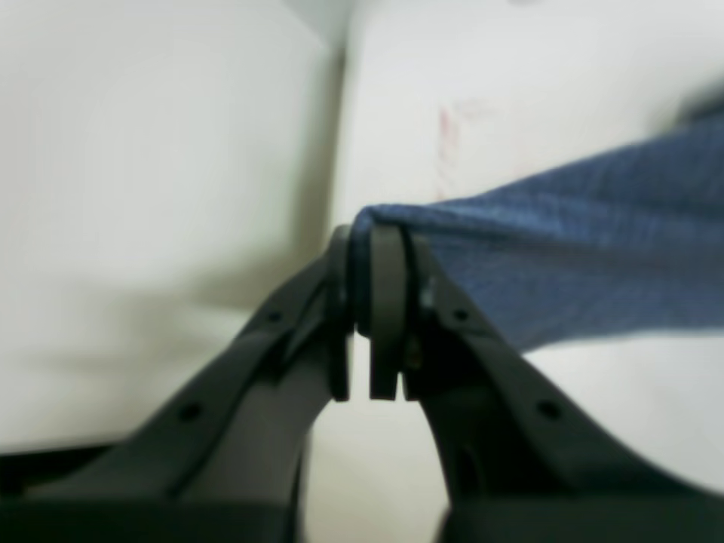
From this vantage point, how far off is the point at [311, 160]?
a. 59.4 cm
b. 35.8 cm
a. 59.4 cm
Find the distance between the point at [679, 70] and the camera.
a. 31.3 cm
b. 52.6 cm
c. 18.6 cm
a. 31.3 cm
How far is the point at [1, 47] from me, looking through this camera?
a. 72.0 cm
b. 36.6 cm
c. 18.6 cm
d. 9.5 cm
b. 36.6 cm
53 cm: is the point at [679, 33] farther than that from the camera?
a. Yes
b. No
b. No
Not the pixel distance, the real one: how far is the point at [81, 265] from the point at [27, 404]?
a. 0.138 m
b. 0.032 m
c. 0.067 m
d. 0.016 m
a. 0.138 m
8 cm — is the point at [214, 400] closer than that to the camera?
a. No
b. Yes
b. Yes
